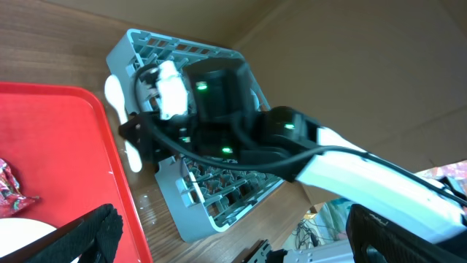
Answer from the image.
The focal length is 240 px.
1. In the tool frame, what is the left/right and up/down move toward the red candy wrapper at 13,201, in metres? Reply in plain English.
To center the red candy wrapper at 13,201 on the tool axis, the gripper moves 0.304 m left and 0.156 m down.
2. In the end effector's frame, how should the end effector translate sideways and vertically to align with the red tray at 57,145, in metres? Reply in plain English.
To center the red tray at 57,145 on the tool axis, the gripper moves 0.309 m left and 0.128 m down.
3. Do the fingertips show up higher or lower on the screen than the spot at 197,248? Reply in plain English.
The fingertips are higher in the 2D image.
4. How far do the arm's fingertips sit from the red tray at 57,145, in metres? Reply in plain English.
The straight-line distance between the gripper tips and the red tray at 57,145 is 0.441 m.
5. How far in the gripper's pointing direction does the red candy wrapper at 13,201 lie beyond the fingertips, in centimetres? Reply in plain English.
The forward offset of the red candy wrapper at 13,201 from the gripper's fingertips along the gripper's pointing direction is 17.7 cm.
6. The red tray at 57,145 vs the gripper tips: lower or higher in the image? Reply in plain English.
The red tray at 57,145 is higher in the image.
